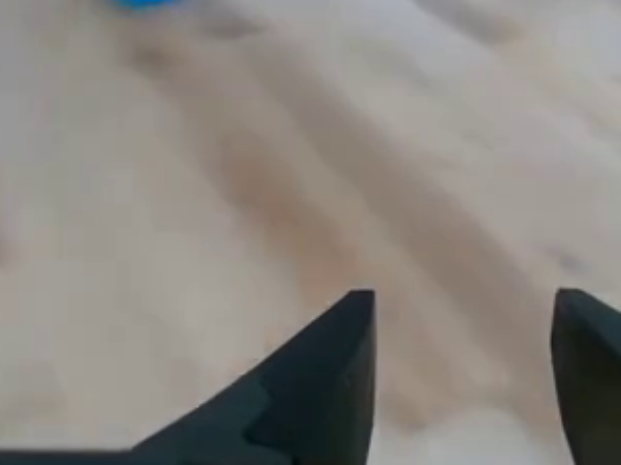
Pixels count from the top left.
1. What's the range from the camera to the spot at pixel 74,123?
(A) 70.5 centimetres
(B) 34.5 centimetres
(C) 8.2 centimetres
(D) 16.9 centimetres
B
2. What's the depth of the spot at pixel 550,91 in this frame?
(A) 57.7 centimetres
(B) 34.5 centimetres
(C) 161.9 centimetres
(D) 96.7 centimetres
B
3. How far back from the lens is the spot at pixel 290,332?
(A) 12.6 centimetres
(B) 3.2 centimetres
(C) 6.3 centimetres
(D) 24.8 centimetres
D
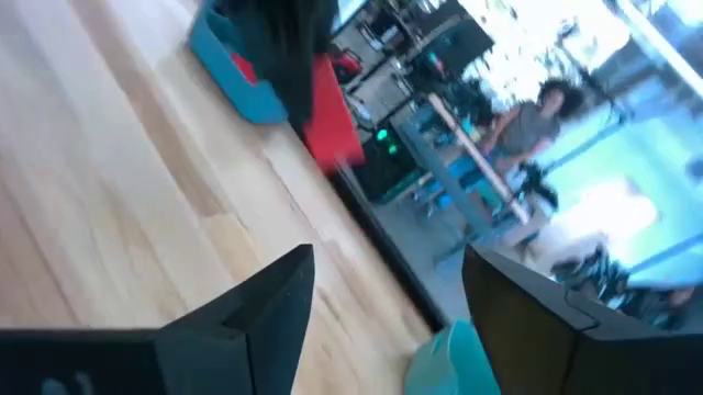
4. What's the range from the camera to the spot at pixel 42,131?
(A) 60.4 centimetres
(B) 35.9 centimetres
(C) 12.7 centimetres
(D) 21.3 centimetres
D
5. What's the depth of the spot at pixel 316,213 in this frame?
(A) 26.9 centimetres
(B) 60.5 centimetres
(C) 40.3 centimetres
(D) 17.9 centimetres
C
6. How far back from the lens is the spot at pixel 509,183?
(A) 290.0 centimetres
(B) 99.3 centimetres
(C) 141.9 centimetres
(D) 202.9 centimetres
A
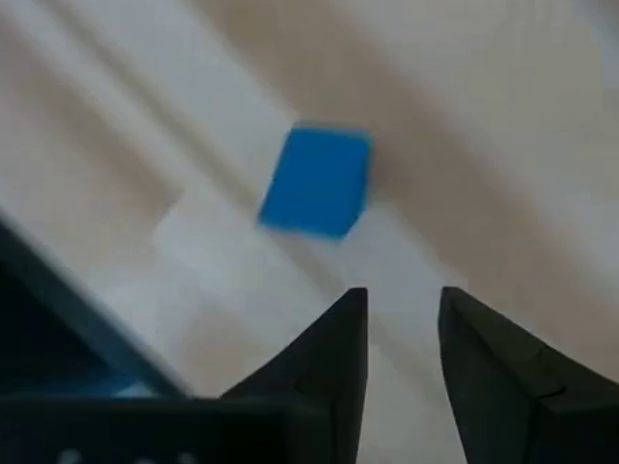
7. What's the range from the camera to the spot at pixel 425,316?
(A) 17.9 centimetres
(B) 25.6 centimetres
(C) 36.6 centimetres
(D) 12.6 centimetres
A
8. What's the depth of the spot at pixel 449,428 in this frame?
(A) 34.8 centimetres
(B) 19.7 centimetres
B
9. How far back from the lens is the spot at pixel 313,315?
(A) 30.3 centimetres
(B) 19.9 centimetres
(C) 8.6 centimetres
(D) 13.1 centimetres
B
